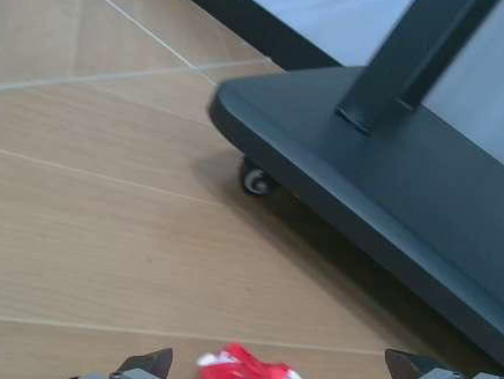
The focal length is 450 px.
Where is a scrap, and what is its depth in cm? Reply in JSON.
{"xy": [246, 373], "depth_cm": 23.8}
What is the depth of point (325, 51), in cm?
73.0
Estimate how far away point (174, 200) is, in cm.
36.8
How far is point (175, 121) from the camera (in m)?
0.461
